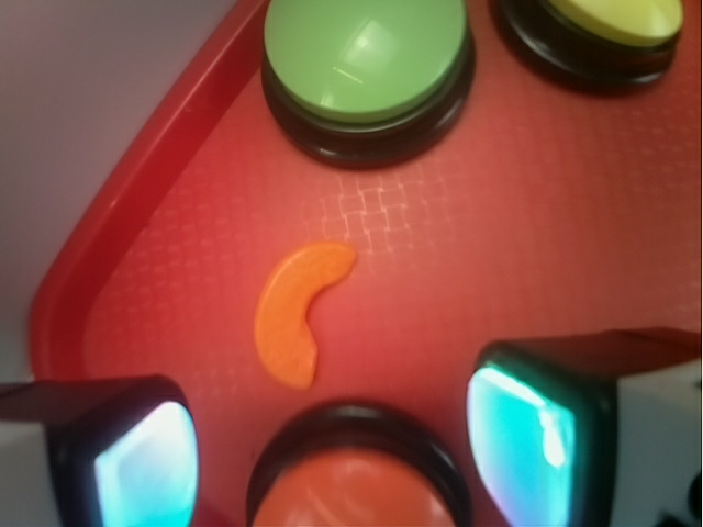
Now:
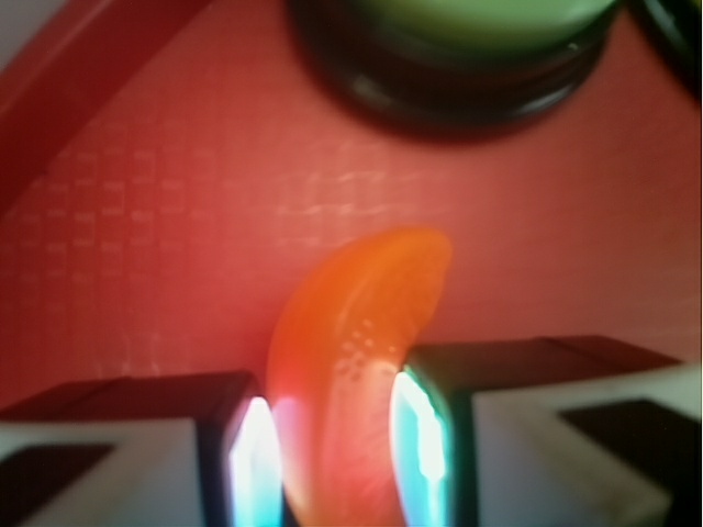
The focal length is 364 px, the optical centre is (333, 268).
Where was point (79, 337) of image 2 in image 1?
[179, 319]
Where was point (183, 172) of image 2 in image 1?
[227, 213]
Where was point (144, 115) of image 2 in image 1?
[200, 183]
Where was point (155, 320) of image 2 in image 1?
[222, 302]
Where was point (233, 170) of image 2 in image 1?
[256, 207]
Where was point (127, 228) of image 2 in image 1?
[200, 251]
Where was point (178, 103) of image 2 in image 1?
[218, 172]
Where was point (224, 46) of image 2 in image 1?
[240, 133]
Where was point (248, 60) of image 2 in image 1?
[255, 139]
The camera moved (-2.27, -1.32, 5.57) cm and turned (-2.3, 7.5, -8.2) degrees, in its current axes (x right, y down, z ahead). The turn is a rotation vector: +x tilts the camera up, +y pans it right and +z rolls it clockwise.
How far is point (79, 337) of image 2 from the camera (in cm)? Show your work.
In image 1: (179, 319)
Lens distortion: too large to triangulate
Depth ≈ 9.2 cm
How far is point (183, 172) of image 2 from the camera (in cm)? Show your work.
In image 1: (227, 213)
Lens distortion: small
Corrected for the turn = (227, 213) rotated by (2.3, -7.5, 8.2) degrees = (183, 176)
Disparity in y = 176 − 172 = 4 px, too small to triangulate
Depth ≈ 9.2 cm
